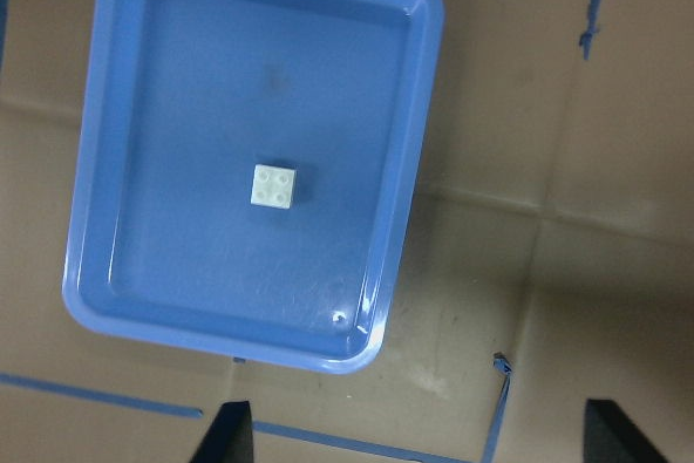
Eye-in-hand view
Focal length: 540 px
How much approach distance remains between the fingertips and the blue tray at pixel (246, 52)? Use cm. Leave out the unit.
30.8
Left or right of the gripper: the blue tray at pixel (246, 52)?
left
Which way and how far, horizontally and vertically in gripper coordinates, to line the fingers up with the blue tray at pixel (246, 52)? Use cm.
12.3 to the left, 15.6 up
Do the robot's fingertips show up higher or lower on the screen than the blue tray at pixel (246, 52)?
lower
